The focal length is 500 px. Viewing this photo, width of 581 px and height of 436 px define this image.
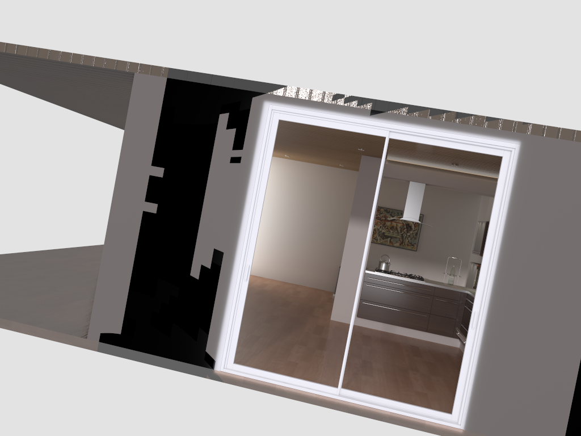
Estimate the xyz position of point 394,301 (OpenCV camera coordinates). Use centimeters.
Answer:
(164, 132, 791)

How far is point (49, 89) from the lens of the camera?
7.29 m

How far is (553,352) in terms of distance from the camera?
4.41 metres

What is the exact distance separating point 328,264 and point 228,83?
6.81 m

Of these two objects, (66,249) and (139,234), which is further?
(66,249)

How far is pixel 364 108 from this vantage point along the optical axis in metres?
4.65

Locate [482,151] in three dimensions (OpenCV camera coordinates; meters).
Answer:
(1.74, -0.60, 4.56)

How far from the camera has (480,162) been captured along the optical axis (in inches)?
258

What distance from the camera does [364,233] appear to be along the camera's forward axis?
8065 millimetres

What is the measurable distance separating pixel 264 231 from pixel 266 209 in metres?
0.51

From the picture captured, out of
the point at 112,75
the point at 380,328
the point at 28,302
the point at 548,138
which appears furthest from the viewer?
the point at 380,328

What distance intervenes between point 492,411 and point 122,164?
417 cm

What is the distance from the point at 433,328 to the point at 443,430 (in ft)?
11.1

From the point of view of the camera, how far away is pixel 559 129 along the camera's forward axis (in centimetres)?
441

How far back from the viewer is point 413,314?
7869 mm

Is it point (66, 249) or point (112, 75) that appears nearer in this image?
point (112, 75)

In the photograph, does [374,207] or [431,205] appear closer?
[374,207]

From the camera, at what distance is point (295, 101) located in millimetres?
4750

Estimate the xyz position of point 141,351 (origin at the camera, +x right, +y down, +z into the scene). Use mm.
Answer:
(-1469, 1318, 4962)

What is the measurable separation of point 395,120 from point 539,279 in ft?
6.23

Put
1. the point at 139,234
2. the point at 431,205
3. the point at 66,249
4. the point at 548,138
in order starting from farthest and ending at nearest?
the point at 431,205
the point at 66,249
the point at 139,234
the point at 548,138

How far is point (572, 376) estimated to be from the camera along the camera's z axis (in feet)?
14.4

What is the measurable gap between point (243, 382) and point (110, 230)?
199 centimetres
